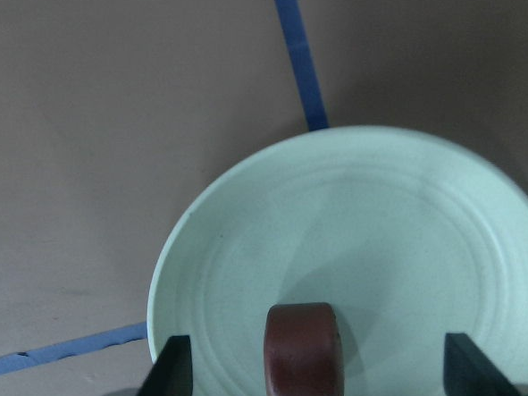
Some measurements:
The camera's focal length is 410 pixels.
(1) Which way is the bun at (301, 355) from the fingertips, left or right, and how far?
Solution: Left by 0.4 cm.
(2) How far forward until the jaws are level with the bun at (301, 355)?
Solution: About 2.7 cm.
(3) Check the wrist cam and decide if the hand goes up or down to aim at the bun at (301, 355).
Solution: Down.
